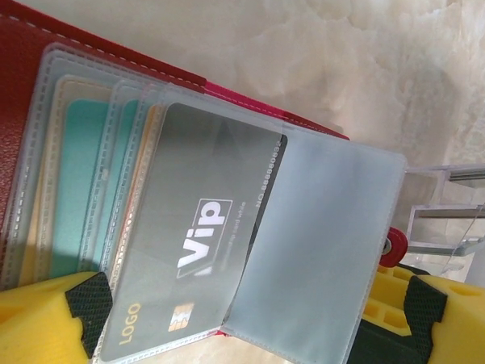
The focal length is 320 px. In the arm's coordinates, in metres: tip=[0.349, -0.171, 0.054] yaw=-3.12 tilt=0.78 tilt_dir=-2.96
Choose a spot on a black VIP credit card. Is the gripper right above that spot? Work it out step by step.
Black VIP credit card: pixel (202, 234)
Spot straight below the gripper: (200, 250)
Gap right in the image ≈ 0.001 m
Gap up in the image ≈ 0.006 m
Image right, in the arm's axes = (cos(yaw), sin(yaw)) = (cos(-3.12), sin(-3.12)) = (-1.000, -0.022)
Image up, in the arm's axes = (-sin(yaw), cos(yaw)) = (0.022, -1.000)
Move = gap right · image right + gap up · image up = 0.001 · (-1.000, -0.022) + 0.006 · (0.022, -1.000) = (-0.001, -0.006) m
New position = tip + move = (0.349, -0.171) + (-0.001, -0.006) = (0.348, -0.177) m
Distance to move = √((-0.001)² + (-0.006)²) = 0.006 m
Lined up (within 0.02 m)? 0.006 < 0.02, so yes
